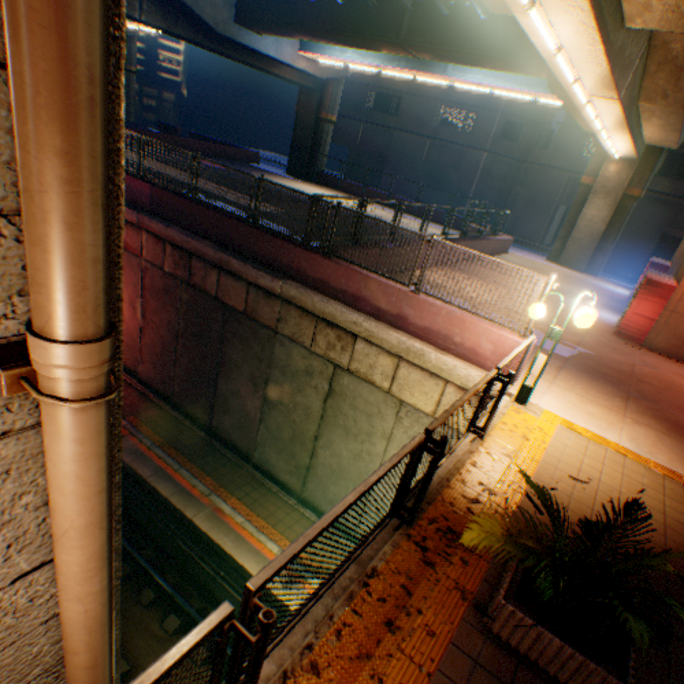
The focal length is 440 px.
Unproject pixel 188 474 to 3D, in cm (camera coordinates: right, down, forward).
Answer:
(-465, 402, 1291)

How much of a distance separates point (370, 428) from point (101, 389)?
9774 mm

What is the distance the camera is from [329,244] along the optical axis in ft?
35.1

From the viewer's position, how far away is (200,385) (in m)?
14.4

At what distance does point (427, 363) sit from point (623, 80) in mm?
9315

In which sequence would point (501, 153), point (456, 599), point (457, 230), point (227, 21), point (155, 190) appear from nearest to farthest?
point (456, 599) < point (155, 190) < point (227, 21) < point (457, 230) < point (501, 153)

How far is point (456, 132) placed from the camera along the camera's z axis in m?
40.0

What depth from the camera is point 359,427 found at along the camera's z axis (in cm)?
1102

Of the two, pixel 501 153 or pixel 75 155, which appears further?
pixel 501 153

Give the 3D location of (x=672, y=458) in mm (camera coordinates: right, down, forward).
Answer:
(5825, 2088, 7609)

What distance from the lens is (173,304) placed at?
47.0 feet

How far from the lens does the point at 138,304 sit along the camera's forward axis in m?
15.4

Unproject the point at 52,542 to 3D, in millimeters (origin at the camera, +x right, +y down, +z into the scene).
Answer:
(-1327, 923, 1934)

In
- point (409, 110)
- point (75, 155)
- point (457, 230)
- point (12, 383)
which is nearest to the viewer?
point (75, 155)

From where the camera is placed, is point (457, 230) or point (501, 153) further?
point (501, 153)

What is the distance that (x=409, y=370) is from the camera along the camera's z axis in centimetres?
982

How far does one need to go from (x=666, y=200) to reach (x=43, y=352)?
41.0m

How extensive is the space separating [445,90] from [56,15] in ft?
148

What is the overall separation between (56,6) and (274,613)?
8.23 feet

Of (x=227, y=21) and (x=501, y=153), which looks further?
(x=501, y=153)

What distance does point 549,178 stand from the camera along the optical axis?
120ft

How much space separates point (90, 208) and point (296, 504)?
12.8m

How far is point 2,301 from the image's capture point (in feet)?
4.64
